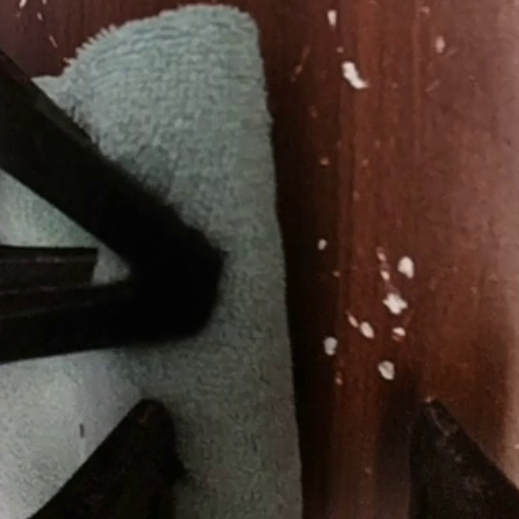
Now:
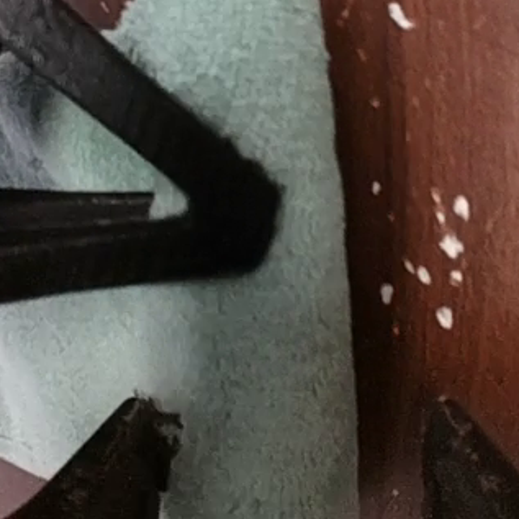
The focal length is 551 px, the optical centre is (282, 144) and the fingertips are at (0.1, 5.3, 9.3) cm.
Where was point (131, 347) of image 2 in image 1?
[76, 396]
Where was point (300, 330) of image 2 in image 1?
[243, 390]
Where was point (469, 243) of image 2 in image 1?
[412, 300]
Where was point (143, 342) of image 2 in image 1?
[88, 391]
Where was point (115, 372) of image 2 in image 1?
[60, 420]
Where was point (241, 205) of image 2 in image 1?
[184, 273]
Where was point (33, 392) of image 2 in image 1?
out of view
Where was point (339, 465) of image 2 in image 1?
[282, 511]
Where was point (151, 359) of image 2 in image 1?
[98, 407]
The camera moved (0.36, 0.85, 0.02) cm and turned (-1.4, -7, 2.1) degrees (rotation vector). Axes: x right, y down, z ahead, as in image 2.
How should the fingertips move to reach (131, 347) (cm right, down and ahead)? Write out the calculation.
In image 1: (76, 396)
Lens distortion: too large to triangulate
Depth by eye ≈ 11.8 cm
Right of the camera ≈ -3.5 cm
Down from the camera ≈ 4.7 cm
Offset = (right, down, depth) - fingertips = (-3.5, 4.7, 11.8) - (0.1, 5.3, 9.3) = (-3.6, -0.6, 2.5) cm
Between the fingers? no
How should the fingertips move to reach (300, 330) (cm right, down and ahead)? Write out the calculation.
In image 1: (243, 390)
Lens distortion: too large to triangulate
Depth by eye ≈ 9.7 cm
Right of the camera = (x - centre x) · depth / focal length = (300 - 282) · 9.7 / 551 = 0.3 cm
Down from the camera = (y - centre y) · depth / focal length = (330 - 144) · 9.7 / 551 = 3.3 cm
Offset = (right, down, depth) - fingertips = (0.3, 3.3, 9.7) - (0.1, 5.3, 9.3) = (0.2, -2.0, 0.4) cm
Between the fingers? maybe
